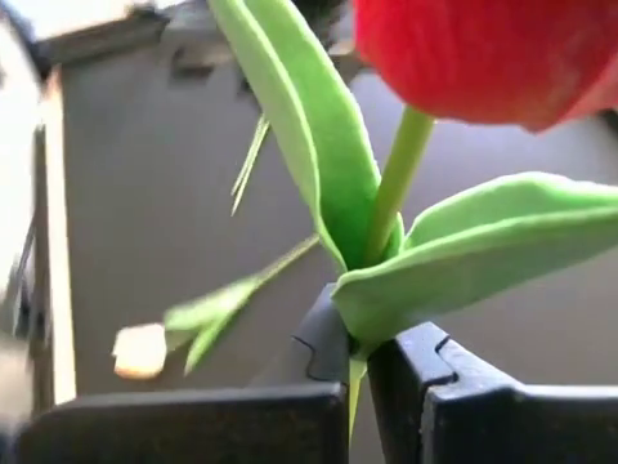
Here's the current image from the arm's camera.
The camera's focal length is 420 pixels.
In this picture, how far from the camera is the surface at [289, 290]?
45.9 centimetres, roughly.
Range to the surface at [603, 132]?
The depth is 52.0 centimetres.
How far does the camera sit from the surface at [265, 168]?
Roughly 54.2 centimetres.
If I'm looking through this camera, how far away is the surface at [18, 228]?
It's 53.3 centimetres away.
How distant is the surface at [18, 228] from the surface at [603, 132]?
About 75.3 centimetres, straight-line.
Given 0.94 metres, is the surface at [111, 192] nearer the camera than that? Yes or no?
Yes
